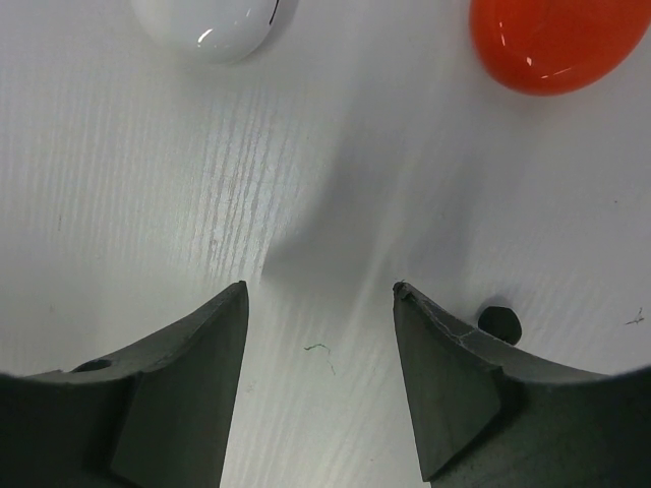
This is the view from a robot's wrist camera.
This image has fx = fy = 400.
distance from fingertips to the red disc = 0.104 m
